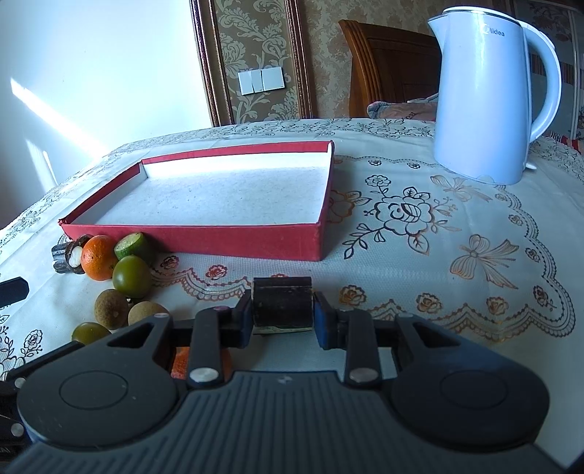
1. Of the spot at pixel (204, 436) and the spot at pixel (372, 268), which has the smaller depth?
The spot at pixel (204, 436).
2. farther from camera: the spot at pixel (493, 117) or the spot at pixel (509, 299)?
The spot at pixel (493, 117).
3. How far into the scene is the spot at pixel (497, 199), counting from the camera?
Approx. 238 mm.
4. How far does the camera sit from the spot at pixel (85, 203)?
Approx. 308 mm.
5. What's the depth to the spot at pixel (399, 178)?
Approx. 302 mm.
